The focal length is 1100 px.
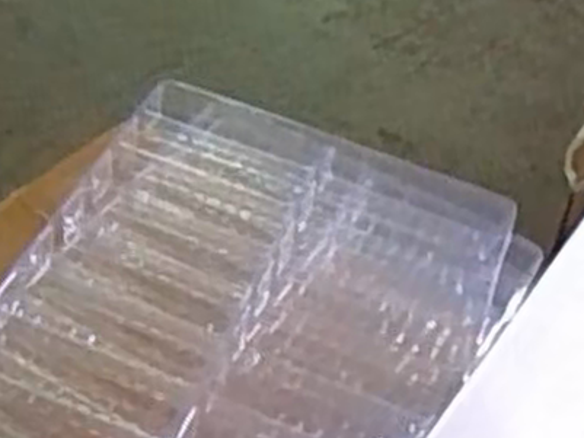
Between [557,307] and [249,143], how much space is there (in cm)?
42.6

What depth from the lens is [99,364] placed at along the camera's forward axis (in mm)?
800

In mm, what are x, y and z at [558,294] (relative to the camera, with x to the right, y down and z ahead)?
(152, 43, 641)

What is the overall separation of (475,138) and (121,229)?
128.3 cm

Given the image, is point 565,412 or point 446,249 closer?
point 565,412

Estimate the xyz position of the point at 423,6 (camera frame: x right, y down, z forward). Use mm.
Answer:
(259, -423, 2220)

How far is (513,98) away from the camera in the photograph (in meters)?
2.100

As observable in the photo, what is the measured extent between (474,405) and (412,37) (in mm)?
1655

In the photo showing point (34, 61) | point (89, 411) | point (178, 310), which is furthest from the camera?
point (34, 61)

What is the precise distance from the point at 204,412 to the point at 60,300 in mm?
157

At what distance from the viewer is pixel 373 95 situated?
209.9 cm

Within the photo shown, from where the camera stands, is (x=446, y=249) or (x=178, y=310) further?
(x=446, y=249)

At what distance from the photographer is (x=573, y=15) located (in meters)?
2.204

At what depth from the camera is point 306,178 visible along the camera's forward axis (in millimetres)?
970

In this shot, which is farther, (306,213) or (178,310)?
(306,213)

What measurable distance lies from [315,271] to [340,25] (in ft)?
4.251

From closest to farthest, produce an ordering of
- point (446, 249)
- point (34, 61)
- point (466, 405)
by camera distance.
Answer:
1. point (466, 405)
2. point (446, 249)
3. point (34, 61)

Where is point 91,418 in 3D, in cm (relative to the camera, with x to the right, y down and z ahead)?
(-14.1, 14.0, 76.3)

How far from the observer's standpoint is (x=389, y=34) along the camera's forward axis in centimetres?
216.9

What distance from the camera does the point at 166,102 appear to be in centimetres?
100.4

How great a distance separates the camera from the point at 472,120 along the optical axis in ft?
6.889

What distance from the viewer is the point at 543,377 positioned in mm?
592

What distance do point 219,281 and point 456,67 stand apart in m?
1.333
